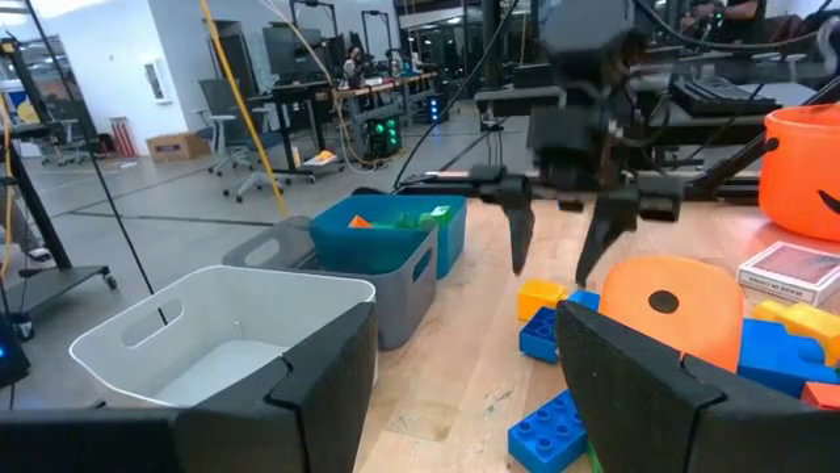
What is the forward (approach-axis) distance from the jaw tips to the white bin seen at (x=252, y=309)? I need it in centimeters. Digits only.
26.1

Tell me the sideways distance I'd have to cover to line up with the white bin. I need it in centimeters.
17.4 to the left

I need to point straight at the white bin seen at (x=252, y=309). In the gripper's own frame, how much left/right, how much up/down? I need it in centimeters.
17.4 to the left; 14.5 down

